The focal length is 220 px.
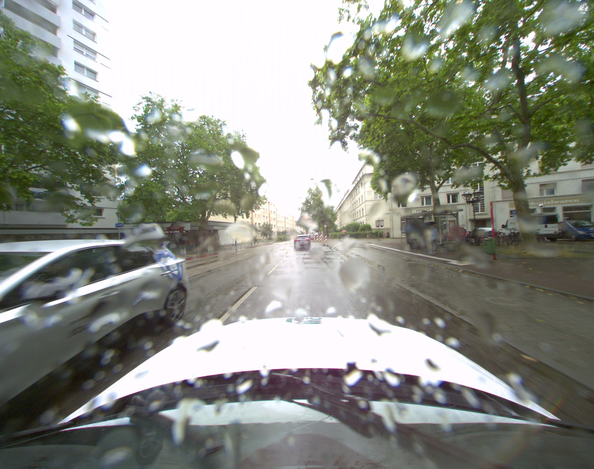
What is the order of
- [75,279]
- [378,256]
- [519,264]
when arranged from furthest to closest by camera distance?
[378,256] → [519,264] → [75,279]

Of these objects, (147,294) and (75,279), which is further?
(147,294)

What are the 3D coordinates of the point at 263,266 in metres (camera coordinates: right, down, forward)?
(-1.87, 1.65, 11.12)

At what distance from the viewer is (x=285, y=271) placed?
949 cm

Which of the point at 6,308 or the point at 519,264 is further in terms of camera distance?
the point at 519,264

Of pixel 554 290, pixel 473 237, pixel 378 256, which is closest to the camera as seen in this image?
pixel 554 290

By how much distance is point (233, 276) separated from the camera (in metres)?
8.50

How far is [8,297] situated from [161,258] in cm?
203

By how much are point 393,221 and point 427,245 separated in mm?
22945

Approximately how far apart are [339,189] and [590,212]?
4681 cm

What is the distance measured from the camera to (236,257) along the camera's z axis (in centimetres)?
1728

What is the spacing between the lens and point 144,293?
315 cm

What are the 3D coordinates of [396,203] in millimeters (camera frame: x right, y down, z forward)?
(15836, -4912, 36893)

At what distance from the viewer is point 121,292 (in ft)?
9.00

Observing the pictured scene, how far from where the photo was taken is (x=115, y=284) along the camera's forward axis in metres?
2.72

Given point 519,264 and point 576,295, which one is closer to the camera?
point 576,295

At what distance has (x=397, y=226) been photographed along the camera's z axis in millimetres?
36944

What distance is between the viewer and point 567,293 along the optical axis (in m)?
4.95

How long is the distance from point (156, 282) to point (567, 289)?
336 inches

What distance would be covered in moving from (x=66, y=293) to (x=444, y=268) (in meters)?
10.8

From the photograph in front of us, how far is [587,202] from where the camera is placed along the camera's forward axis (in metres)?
27.6

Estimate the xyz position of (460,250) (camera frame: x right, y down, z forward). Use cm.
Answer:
(961, 103, 1338)

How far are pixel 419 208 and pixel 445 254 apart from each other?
86.6 feet
